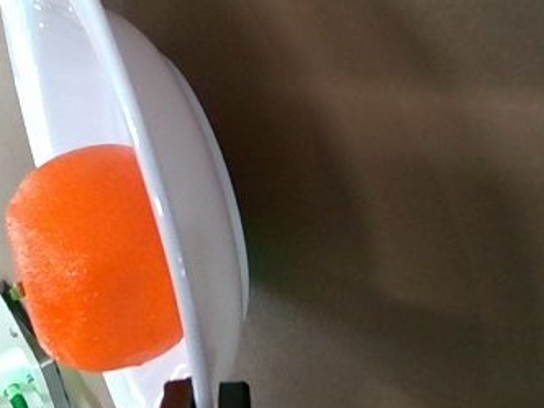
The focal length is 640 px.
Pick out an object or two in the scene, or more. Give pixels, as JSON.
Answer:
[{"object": "plate", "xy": [77, 33]}]

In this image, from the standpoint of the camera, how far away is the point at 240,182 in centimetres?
21.3

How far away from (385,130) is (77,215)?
0.287 ft

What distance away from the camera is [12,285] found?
0.716m

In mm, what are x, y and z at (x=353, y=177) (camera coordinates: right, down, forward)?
(21, -7, 168)

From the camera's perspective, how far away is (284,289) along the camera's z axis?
21.8cm

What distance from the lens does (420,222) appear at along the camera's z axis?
0.509ft

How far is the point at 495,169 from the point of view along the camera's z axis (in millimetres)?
132

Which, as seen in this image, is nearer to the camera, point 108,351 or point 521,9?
point 521,9

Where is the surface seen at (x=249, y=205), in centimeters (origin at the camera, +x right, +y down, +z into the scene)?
(-0.8, 0.0, 21.3)

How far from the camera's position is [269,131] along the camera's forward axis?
0.189 meters

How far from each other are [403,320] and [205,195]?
0.067 metres

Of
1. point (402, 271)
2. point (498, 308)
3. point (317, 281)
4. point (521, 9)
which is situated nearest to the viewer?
point (521, 9)

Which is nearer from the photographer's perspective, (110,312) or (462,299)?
(462,299)

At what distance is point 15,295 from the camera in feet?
2.346

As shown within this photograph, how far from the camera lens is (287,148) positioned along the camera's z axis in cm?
18.4

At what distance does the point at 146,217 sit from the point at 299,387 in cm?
9.9

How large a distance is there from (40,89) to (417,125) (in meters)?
0.157
